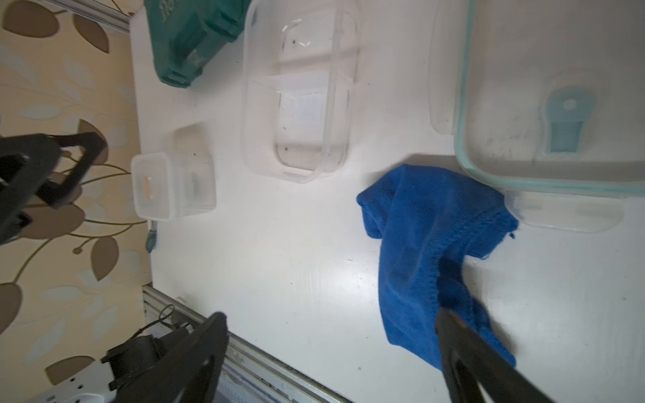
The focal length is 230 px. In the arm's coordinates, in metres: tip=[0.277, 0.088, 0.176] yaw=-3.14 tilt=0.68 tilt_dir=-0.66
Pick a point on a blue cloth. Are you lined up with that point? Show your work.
Blue cloth: pixel (419, 244)
Where the gripper would land if lowered vertically: (404, 250)
Offset right in the image ≈ 0.012 m
Offset up in the image ≈ 0.007 m
Image right, in the arm's axes = (cos(yaw), sin(yaw)) = (cos(-3.14), sin(-3.14)) = (-1.000, -0.002)
Image up, in the arm's axes = (-sin(yaw), cos(yaw)) = (0.002, -1.000)
Move = offset right × image right + offset up × image up = 0.012 × (-1.000, -0.002) + 0.007 × (0.002, -1.000) = (-0.012, -0.007) m
Target = tip + move = (0.277, 0.088) + (-0.012, -0.007) = (0.265, 0.081) m
Length of the move = √((-0.012)² + (-0.007)²) = 0.014 m
Lined up (within 0.02 m)? 0.014 < 0.02, so yes
